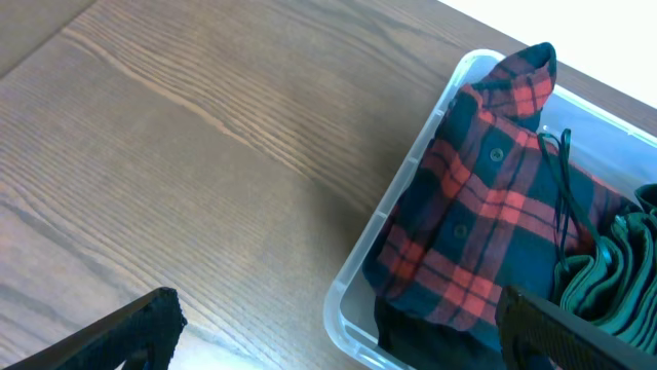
Counting only the direction the gripper points, the container @ (612,148) is ahead of the jaw tips by 8.3 inches.
Moving straight along its axis, the tool tip reaches the level of the dark green cloth @ (606,292) after 4.2 inches.
In the left-right direction, the plaid @ (468,239) is displaced from the claw by 4.0 inches to the right.
Along the tool axis, the plaid @ (468,239) sits beyond the tool tip by 5.3 inches.
The lateral shift required before the jaws line up with the dark green cloth @ (606,292) is 7.7 inches to the right.
Relative to the gripper, the container @ (612,148) is on the right.
